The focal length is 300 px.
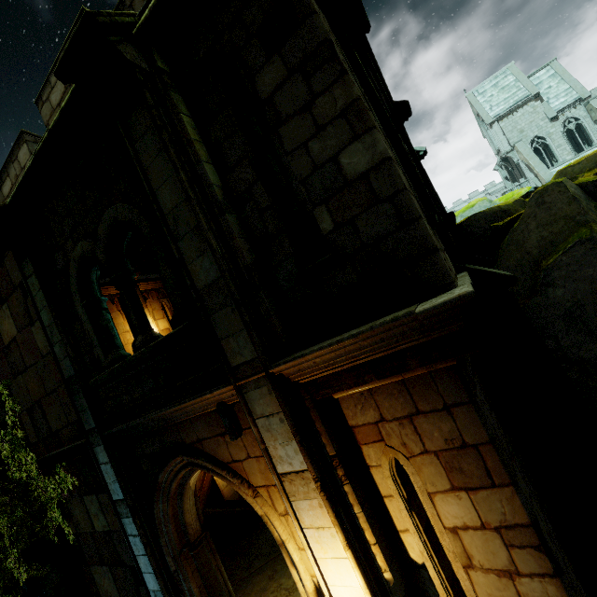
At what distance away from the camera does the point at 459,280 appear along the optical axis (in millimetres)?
3105

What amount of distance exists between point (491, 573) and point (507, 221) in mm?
9520

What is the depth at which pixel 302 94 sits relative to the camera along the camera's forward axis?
2.96 metres

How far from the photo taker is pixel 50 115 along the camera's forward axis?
7.04 m

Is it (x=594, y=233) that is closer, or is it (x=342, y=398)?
(x=342, y=398)

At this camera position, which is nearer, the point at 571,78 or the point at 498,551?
the point at 498,551

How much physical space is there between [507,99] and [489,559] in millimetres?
48100

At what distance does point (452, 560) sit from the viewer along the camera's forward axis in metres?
2.99

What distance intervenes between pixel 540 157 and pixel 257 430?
188ft

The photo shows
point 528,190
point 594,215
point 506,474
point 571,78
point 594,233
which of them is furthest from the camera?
point 571,78

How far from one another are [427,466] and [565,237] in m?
8.30

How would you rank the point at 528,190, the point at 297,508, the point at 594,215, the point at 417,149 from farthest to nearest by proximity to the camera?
the point at 528,190
the point at 417,149
the point at 594,215
the point at 297,508

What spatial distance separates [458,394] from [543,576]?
5.70ft

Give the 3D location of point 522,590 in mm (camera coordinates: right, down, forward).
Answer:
(2059, 2676, 2740)

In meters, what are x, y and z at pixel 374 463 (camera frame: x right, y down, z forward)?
(0.82, 1.79, 3.24)

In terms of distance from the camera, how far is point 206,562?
497 cm

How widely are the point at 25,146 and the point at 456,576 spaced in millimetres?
12033

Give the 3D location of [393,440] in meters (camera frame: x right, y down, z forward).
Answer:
(0.99, 1.48, 3.11)

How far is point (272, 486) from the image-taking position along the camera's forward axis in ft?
12.0

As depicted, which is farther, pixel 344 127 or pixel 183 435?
pixel 183 435

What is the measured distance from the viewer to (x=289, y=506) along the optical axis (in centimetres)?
330

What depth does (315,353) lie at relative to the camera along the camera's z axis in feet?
9.40

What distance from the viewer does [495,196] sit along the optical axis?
67.2 metres
